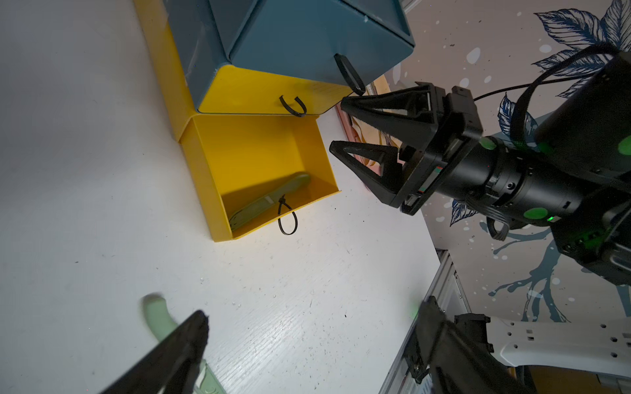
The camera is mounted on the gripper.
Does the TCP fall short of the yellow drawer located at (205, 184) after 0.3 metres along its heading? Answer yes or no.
no

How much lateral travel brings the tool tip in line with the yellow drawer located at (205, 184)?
0.119 metres left

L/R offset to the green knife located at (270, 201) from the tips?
0.062 metres left

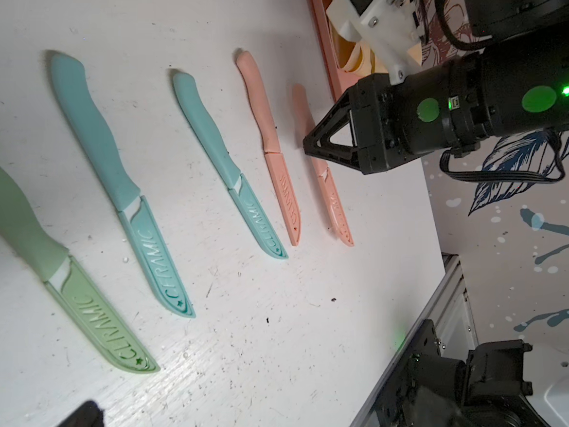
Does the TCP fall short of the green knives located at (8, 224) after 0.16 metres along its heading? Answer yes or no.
no

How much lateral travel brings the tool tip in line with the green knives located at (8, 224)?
0.129 metres left

